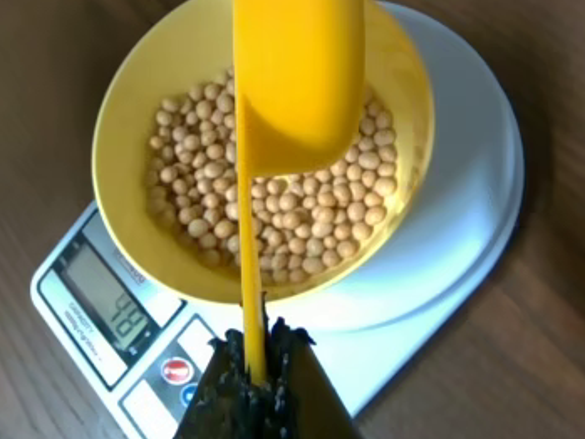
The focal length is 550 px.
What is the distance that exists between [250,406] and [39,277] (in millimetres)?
222

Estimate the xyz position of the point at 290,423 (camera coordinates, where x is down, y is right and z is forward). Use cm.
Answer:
(2.5, 0.0, 6.9)

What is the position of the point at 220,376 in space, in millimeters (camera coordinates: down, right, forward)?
(25, -12, 87)

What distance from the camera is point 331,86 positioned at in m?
0.116

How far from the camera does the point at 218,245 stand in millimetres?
211

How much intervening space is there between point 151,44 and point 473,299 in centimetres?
16.4

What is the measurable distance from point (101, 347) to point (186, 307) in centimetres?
4.8

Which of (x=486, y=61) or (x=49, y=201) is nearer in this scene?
(x=486, y=61)

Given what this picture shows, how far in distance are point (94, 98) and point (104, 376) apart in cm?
15.4

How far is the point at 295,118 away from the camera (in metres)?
0.116

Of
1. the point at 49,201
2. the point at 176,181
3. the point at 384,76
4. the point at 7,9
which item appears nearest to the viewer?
the point at 384,76

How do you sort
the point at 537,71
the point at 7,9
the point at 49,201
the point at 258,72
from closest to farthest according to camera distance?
1. the point at 258,72
2. the point at 537,71
3. the point at 49,201
4. the point at 7,9

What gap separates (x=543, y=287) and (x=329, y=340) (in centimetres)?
8.9

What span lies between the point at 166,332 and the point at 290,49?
0.529 feet

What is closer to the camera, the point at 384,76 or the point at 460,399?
the point at 384,76

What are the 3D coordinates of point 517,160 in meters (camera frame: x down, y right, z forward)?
(-0.022, 0.083, 0.209)

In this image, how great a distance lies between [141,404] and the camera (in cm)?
23.6

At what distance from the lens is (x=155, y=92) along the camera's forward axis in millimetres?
212

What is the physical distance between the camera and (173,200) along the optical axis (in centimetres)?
21.5

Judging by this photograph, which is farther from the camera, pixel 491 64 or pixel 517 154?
pixel 491 64

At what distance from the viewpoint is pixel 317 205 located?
0.207 metres

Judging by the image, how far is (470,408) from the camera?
0.734ft

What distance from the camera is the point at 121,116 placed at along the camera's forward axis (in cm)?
20.3
